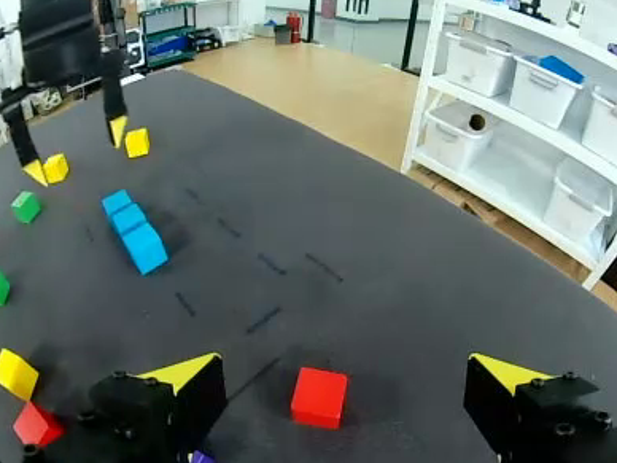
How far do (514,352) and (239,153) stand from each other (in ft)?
1.31

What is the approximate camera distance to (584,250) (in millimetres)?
1067

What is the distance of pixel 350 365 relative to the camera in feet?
0.76

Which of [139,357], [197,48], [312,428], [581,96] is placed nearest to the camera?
[312,428]

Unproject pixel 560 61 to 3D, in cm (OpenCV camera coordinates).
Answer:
(101.8, -74.1, 97.9)

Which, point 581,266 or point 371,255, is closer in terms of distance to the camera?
point 371,255

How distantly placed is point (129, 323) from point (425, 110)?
4.980 feet

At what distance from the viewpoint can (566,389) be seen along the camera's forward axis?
0.195 feet

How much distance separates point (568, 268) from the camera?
3.914 feet

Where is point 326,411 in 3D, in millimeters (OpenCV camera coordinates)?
(8, 107, 180)

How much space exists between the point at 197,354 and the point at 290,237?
14.3 centimetres

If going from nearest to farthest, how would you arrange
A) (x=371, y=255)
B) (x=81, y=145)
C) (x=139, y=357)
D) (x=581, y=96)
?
(x=139, y=357), (x=371, y=255), (x=81, y=145), (x=581, y=96)

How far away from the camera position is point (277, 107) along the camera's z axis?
2.19m

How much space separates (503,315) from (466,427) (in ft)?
0.37

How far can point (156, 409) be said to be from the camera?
0.07m

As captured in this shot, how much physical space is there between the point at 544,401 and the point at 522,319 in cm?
24.3

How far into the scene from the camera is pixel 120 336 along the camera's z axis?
243 millimetres

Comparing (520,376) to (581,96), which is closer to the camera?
(520,376)

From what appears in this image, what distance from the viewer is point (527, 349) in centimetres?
23.1

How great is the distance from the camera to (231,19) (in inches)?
128.64

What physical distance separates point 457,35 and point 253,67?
85.01 inches

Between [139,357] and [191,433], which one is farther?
[139,357]

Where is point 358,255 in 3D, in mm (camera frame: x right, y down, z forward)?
(47, 22, 312)
